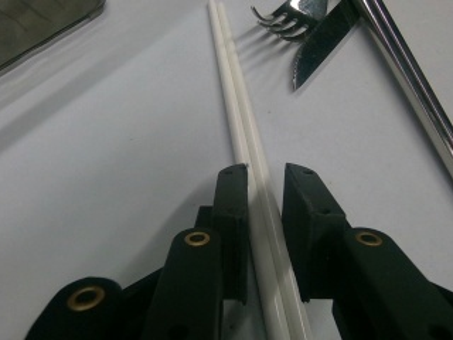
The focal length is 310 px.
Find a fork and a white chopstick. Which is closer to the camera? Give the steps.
Fork: pixel (293, 20), depth ≈ 16.0 cm
White chopstick: pixel (286, 322), depth ≈ 8.6 cm
Compare the depths: 8.6 < 16.0
Closer: white chopstick
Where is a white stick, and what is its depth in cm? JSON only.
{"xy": [272, 303], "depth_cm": 8.5}
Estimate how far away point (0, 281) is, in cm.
9.7
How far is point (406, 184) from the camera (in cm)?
12.7
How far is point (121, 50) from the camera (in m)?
0.14
